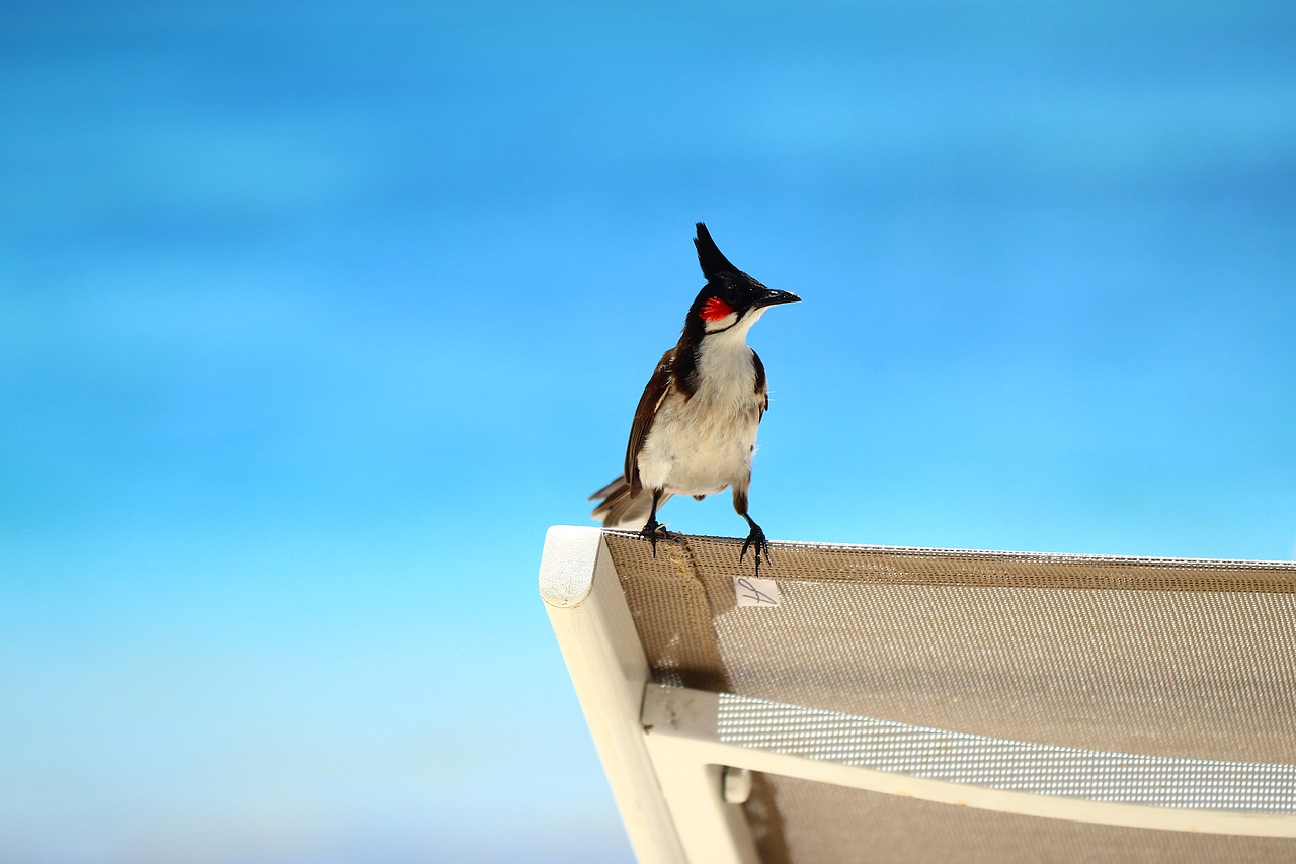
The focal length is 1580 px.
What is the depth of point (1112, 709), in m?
0.44
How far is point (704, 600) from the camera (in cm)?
43.3
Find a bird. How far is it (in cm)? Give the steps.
Position in the image: (699, 408)
Edges: (655, 555), (740, 271)
Apparent span = sqrt((740 - 655)^2 + (555 - 271)^2) = 296 px
True span ≈ 12.5 cm
Depth = focal length * true span / apparent span = 1580 * 12.5 / 296 = 66.7 cm
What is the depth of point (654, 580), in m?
0.43
